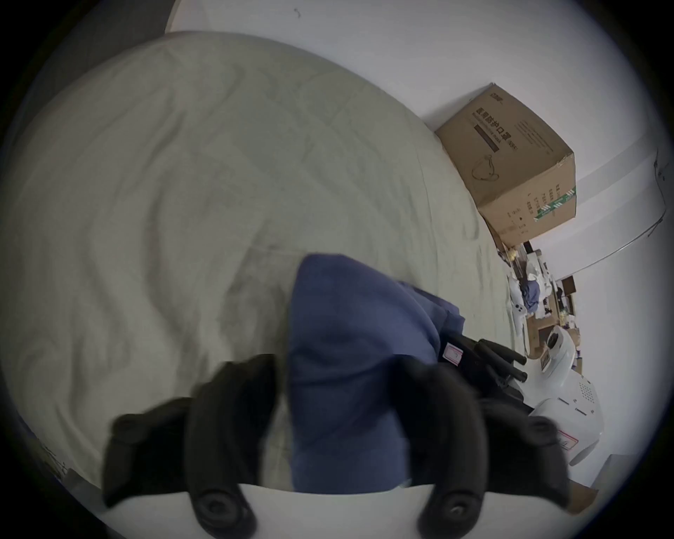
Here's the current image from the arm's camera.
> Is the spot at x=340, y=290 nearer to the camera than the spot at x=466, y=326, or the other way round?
the spot at x=340, y=290
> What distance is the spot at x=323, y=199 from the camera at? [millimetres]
around 188 mm
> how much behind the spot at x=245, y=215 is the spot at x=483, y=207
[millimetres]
around 472 mm
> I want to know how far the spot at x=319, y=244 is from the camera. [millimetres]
around 168 mm
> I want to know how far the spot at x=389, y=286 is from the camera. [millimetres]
around 151 mm
